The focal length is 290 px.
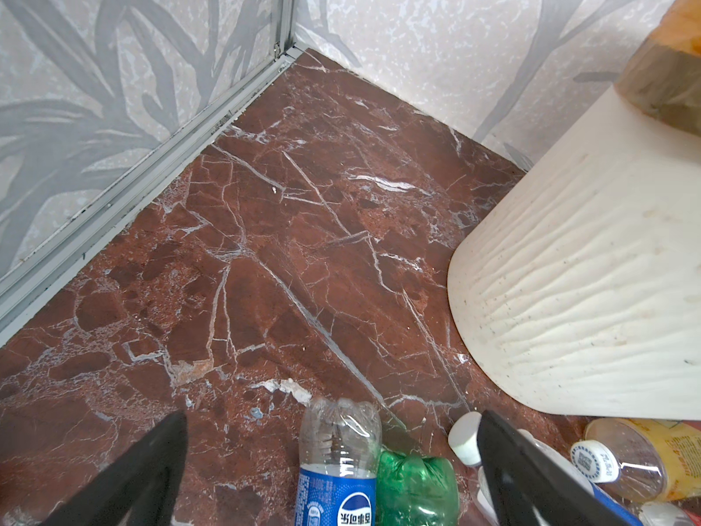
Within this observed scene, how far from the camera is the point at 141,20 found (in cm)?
28.9

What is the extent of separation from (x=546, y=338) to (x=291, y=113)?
39.5cm

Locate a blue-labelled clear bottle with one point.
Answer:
[337, 469]

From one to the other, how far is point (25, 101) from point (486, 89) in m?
0.57

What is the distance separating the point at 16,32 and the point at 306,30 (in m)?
0.42

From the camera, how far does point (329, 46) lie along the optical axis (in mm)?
524

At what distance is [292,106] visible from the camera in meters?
0.43

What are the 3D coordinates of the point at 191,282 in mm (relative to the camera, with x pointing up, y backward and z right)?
(-17, -278, -156)

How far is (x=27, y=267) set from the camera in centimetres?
27.8

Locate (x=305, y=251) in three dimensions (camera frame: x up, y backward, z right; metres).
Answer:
(0.012, -0.331, -0.052)

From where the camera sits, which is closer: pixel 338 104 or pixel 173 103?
pixel 173 103

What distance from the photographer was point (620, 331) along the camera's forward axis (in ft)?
0.67

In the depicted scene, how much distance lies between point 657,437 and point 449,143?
1.344 feet

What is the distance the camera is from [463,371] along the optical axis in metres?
0.33

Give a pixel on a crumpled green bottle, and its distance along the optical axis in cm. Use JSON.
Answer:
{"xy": [417, 487], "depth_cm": 21.6}

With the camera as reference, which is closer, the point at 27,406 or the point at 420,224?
the point at 27,406

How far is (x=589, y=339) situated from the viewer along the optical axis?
0.732 feet

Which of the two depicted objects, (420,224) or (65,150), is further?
(420,224)

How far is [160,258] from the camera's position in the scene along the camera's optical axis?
0.913 ft
